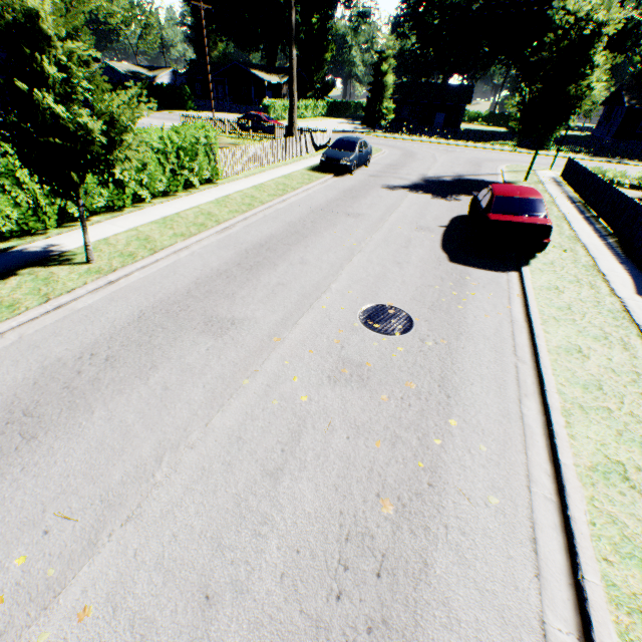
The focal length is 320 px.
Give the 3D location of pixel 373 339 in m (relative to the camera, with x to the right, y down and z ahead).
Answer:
(1.00, 0.35, 6.10)

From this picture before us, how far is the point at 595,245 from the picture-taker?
10.9 meters

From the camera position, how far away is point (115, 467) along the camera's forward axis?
150 inches

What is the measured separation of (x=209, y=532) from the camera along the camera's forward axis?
10.9 feet

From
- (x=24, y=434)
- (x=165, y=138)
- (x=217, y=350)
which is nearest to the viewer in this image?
(x=24, y=434)

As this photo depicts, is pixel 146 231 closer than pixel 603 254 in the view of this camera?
Yes

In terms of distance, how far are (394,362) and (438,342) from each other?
45.6 inches

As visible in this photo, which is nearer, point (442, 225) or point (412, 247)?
point (412, 247)

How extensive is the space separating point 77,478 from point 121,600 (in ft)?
4.84

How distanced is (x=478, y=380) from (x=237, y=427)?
3.95 metres

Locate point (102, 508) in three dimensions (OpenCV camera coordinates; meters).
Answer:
(-2.34, 2.01, 3.45)

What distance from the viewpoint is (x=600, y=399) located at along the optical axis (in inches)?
199

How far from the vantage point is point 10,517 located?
3.32 metres

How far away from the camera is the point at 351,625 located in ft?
9.21

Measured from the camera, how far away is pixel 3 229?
803 cm

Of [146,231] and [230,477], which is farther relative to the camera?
[146,231]

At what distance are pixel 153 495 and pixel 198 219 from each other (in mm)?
9051

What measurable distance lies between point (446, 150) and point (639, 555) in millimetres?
32706

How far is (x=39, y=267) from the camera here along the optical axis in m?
7.37

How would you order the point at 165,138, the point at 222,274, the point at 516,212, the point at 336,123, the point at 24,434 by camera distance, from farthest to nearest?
the point at 336,123, the point at 165,138, the point at 516,212, the point at 222,274, the point at 24,434

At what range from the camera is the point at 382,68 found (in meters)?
34.6

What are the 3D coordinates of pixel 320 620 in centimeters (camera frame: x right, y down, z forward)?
(0, 263, 282)

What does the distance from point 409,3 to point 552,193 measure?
67.1m
